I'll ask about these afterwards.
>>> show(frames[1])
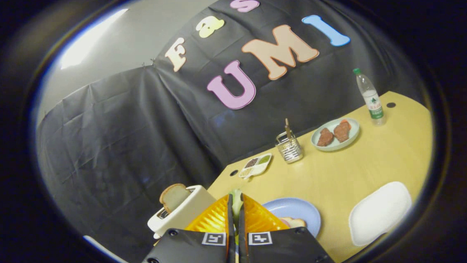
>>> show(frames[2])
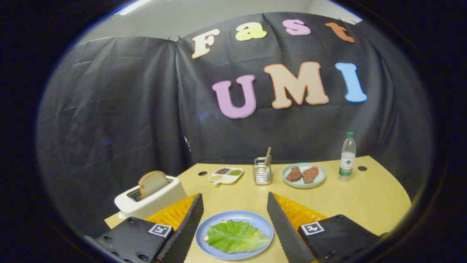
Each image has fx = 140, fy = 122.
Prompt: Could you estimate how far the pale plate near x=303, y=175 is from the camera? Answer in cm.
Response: Close to 51.4cm.

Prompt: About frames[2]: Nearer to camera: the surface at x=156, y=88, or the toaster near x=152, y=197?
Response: Pretty sure it's the toaster near x=152, y=197.

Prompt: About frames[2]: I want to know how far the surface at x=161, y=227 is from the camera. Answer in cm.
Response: It's 5.6cm away.

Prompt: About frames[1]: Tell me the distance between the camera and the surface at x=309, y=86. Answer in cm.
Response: Its depth is about 63.9cm.

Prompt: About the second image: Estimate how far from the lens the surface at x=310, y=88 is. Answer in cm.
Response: The depth is 70.2cm.

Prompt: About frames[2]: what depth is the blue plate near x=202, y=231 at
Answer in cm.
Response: It's roughly 26.5cm from the lens.

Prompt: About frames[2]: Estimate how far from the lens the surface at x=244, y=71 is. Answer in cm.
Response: It's about 85.8cm away.

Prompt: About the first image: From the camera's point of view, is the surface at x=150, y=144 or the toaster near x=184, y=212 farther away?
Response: The surface at x=150, y=144, I'd say.

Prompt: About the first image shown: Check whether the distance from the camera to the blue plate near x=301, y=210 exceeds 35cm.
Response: no

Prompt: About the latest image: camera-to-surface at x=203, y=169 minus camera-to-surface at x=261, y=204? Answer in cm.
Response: It's 43.9cm deeper.

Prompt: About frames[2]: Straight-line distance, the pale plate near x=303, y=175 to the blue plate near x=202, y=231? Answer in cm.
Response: Around 48.4cm, point to point.

